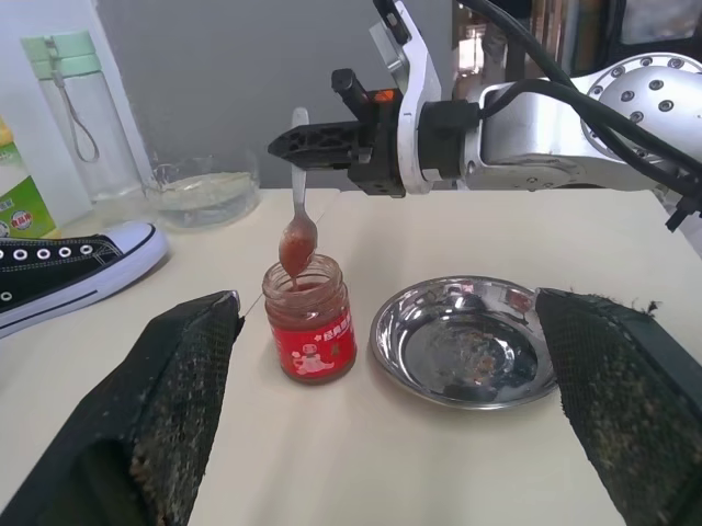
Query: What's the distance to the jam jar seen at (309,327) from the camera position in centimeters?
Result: ~27.8cm.
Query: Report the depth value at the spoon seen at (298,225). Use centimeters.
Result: ~27.5cm.
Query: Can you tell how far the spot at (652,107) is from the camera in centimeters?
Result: ~20.0cm.
